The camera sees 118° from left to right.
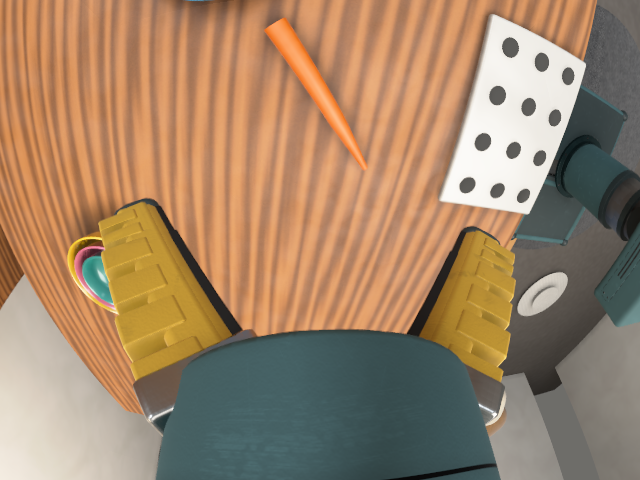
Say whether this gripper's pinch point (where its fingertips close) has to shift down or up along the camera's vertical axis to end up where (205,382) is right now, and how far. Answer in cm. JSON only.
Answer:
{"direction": "down", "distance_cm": 2.1}

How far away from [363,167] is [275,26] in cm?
16.4

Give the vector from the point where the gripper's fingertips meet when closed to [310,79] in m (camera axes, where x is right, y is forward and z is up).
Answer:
(-0.006, 0.129, 0.141)

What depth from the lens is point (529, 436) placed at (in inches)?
80.28

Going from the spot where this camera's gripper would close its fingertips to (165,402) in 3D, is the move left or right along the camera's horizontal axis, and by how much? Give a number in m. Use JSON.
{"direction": "left", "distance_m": 0.025}

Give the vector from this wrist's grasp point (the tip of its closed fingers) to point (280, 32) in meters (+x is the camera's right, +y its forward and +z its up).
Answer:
(-0.030, 0.101, 0.174)

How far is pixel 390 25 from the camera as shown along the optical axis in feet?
0.763

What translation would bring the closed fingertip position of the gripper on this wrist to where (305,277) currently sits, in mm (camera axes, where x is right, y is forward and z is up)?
(-17, 301, -49)

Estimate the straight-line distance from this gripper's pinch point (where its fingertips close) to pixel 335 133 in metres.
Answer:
0.211

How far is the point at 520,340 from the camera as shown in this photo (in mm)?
2156

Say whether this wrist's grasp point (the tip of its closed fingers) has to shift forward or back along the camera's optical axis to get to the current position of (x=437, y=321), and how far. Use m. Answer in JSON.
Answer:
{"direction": "back", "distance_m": 0.045}

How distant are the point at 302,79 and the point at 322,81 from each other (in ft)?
0.059

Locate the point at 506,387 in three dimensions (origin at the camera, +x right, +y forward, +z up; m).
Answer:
(1.863, 2.489, -1.474)

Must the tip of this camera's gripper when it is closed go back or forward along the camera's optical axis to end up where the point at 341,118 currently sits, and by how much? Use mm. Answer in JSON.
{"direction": "forward", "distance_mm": 156}

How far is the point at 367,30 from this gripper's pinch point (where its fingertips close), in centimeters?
22.9

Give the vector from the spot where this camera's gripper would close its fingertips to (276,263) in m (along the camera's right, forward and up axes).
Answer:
(-0.054, 0.283, -0.029)

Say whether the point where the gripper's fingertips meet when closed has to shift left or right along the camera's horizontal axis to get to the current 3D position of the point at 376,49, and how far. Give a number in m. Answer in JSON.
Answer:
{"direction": "right", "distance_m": 0.055}

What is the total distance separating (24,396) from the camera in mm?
597

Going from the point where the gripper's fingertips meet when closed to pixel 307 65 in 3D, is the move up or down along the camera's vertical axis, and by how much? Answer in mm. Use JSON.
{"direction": "up", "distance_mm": 152}

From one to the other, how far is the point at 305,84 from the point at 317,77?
12 mm
